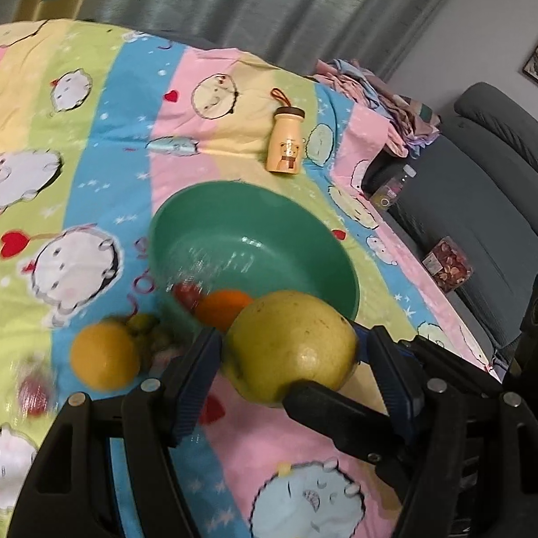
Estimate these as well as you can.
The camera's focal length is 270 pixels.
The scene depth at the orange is 21.9 cm.
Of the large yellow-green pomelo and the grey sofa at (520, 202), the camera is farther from the grey sofa.
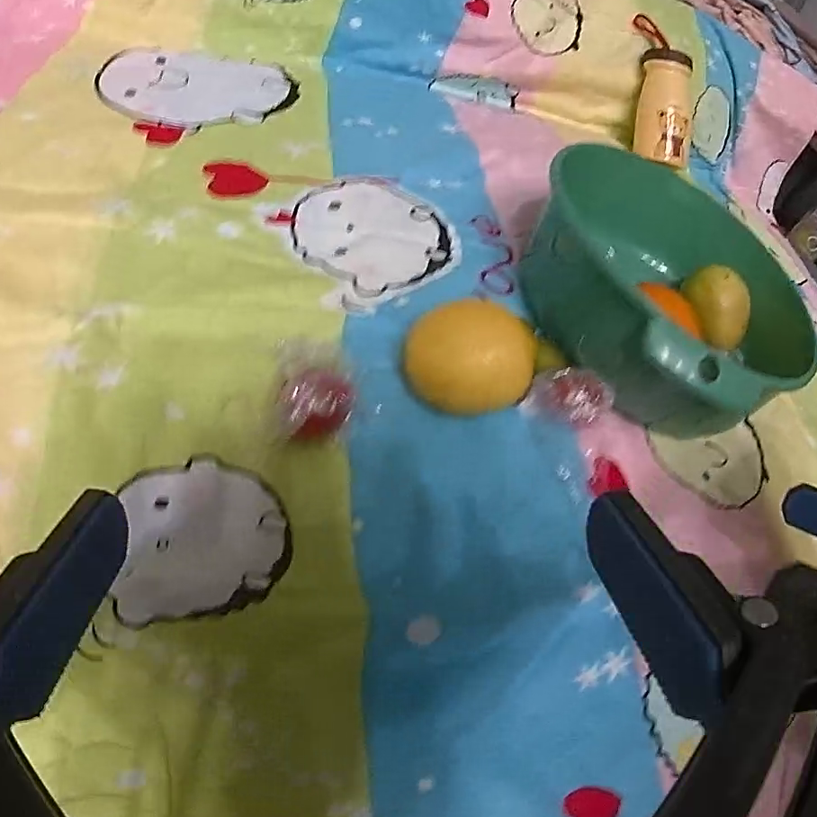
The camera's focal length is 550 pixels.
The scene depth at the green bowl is 24.6 cm.
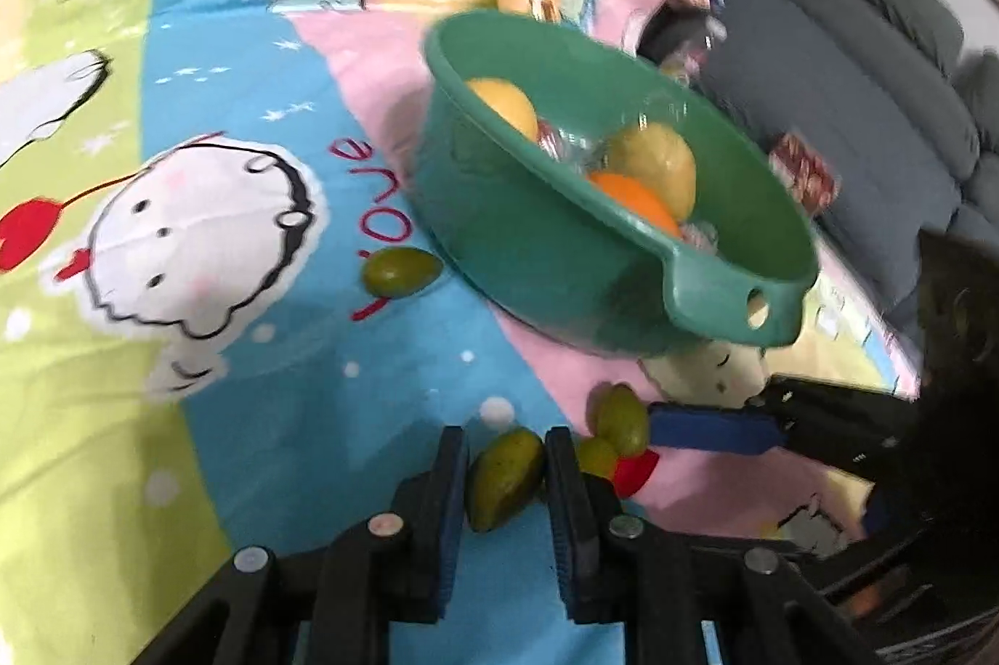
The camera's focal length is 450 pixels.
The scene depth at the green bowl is 13.9 cm.
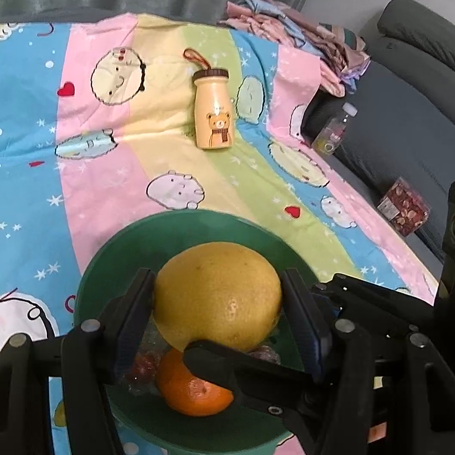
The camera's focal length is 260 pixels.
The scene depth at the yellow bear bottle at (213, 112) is 41.9 cm.
